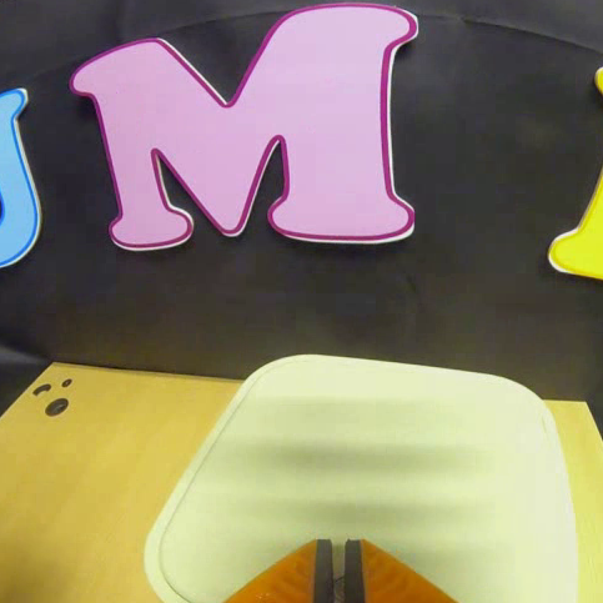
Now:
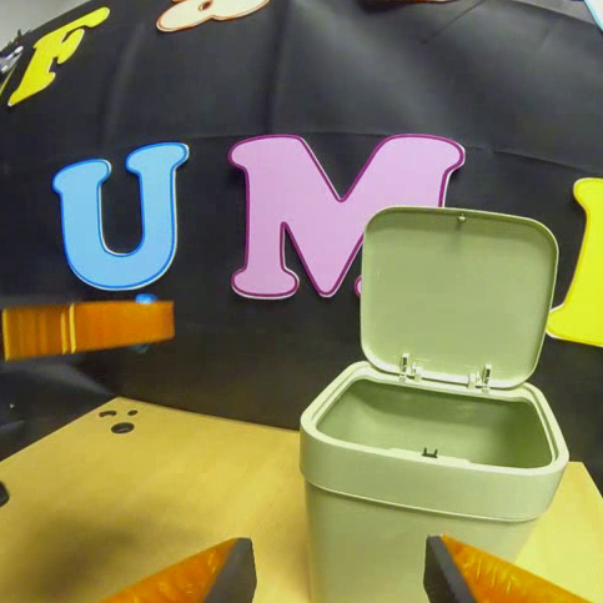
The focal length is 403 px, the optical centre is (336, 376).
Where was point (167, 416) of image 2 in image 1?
[102, 381]
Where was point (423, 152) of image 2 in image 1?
[349, 25]
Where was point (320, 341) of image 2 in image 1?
[241, 290]
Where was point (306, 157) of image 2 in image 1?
[171, 61]
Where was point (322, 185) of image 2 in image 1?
[200, 91]
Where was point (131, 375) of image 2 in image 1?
[53, 342]
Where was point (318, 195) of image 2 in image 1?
[196, 105]
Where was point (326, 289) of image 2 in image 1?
[230, 225]
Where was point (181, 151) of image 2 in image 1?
[19, 98]
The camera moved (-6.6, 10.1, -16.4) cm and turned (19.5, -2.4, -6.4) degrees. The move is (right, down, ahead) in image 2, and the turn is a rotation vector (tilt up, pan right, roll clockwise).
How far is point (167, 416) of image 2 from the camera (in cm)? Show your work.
In image 1: (102, 381)
Lens distortion: too large to triangulate
Depth ≈ 84.7 cm
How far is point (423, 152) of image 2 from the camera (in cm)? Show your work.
In image 1: (349, 25)
Lens distortion: too large to triangulate
Depth ≈ 46.2 cm
